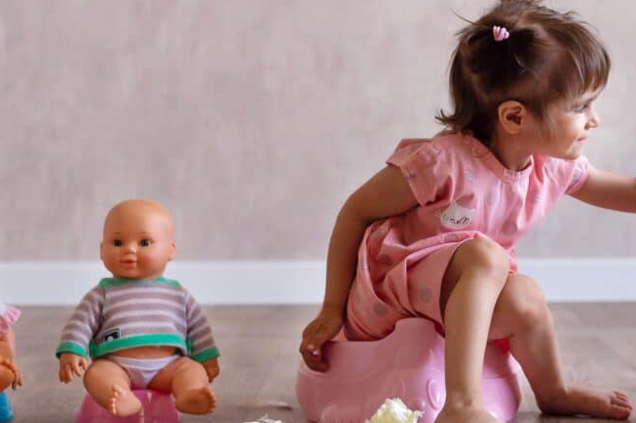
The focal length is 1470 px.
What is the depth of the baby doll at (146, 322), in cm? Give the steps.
Opposite edges: (135, 198), (135, 418)
True span ≈ 28.7 cm
Span in pixels = 418 − 198 = 220 px
Depth = focal length × true span / span in pixels = 1470 × 28.7 / 220 = 191.8 cm
